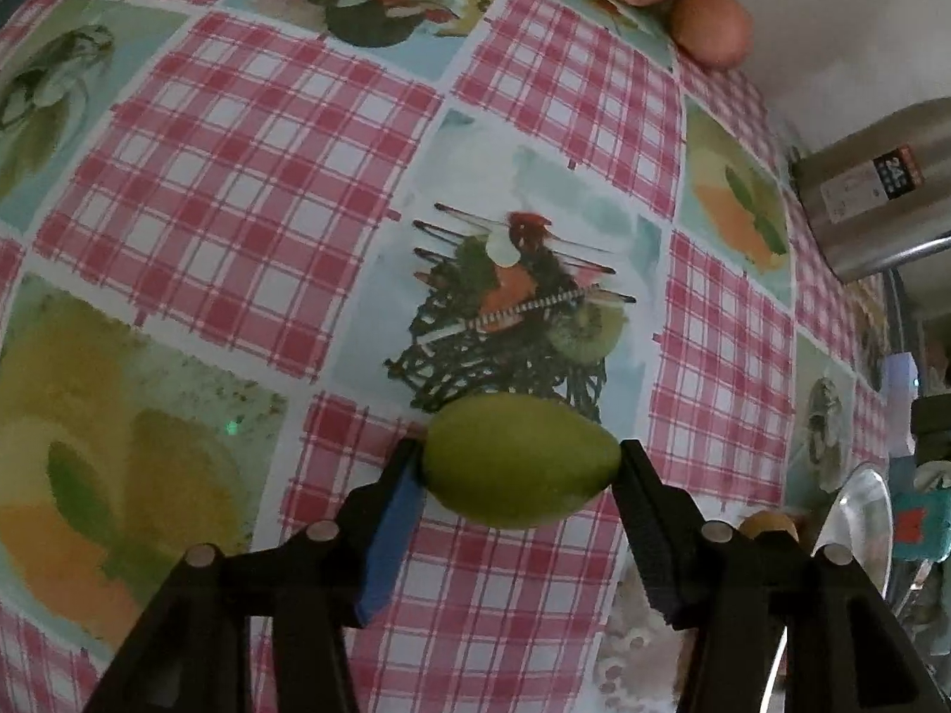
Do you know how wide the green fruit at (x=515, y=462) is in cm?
4.9 cm

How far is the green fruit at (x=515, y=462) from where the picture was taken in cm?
10.0 cm

